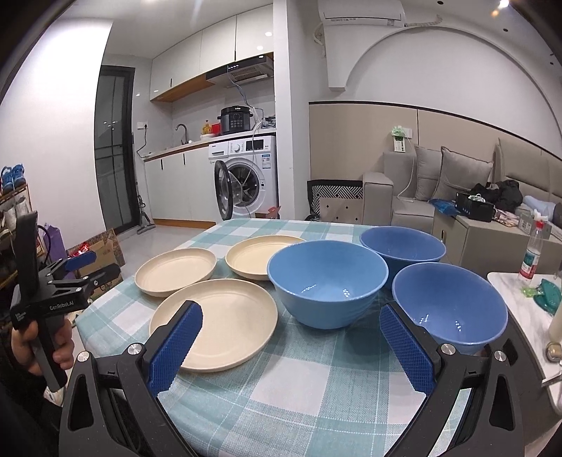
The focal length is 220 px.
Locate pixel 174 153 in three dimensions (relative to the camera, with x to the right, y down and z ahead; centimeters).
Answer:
(-125.5, -95.5, 190.6)

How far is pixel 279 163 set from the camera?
5.126 ft

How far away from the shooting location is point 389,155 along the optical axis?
1633mm

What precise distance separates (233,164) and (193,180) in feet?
1.997

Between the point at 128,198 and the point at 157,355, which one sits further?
the point at 128,198

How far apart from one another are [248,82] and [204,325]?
251.2 centimetres

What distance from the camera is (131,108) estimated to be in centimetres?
165.7

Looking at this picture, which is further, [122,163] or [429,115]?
[122,163]

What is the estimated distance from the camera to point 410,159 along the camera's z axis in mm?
1559

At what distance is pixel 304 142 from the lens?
1736 millimetres

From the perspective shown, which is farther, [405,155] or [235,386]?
[405,155]

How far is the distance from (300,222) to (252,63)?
1.776 m

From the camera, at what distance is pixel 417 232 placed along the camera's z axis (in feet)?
1.318

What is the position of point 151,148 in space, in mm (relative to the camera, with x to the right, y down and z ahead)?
(-1801, -1221, 2147)

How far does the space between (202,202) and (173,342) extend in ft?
7.080

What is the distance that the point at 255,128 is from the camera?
5.286ft

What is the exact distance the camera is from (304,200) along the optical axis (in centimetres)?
193.4

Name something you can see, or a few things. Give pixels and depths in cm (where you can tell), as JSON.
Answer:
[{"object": "water bottle", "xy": [531, 253]}, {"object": "sofa", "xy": [399, 175], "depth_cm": 162.8}]
